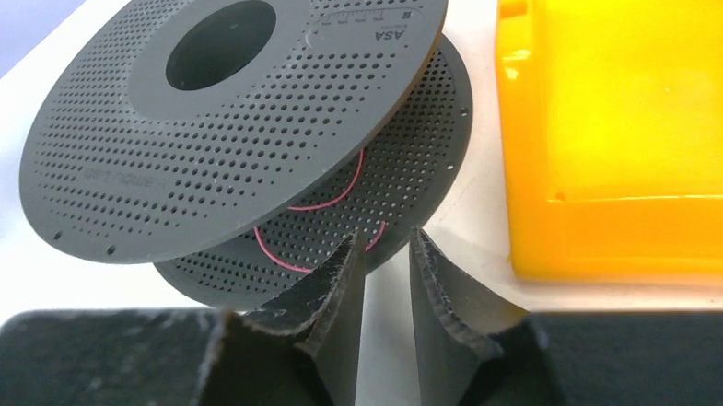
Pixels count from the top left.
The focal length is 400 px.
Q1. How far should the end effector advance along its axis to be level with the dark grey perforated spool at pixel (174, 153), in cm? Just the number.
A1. 1.6

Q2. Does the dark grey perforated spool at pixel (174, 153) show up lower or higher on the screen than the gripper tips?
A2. higher

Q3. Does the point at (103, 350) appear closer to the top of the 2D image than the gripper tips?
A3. no

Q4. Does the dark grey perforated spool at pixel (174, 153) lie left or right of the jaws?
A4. left

